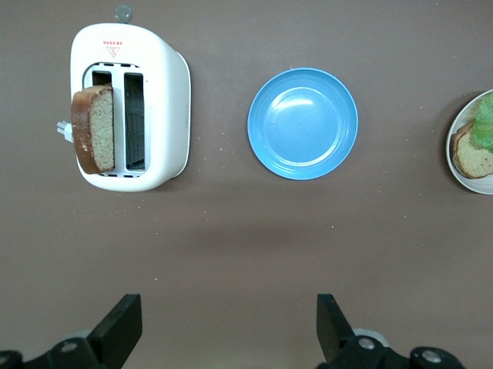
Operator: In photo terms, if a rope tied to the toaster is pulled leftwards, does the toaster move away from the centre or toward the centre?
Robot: Away from the centre.
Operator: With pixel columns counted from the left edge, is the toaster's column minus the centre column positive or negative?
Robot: Negative.
